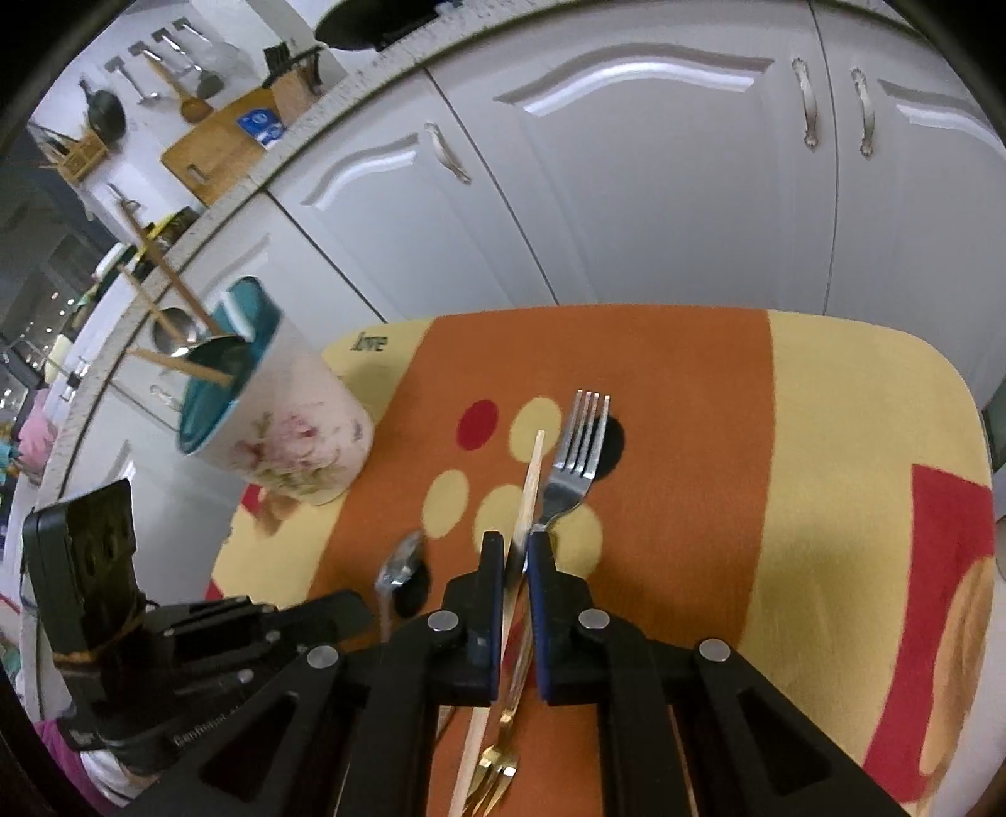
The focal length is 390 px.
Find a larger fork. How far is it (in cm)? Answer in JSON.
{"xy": [576, 456], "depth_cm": 19.7}
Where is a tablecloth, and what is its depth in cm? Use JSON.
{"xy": [692, 440], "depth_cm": 17.7}
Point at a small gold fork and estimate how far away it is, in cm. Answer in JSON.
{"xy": [497, 764], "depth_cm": 13.5}
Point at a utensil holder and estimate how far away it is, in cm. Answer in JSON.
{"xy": [296, 450], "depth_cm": 22.2}
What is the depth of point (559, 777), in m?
0.123
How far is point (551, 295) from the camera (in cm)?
63.1
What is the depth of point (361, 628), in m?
0.165
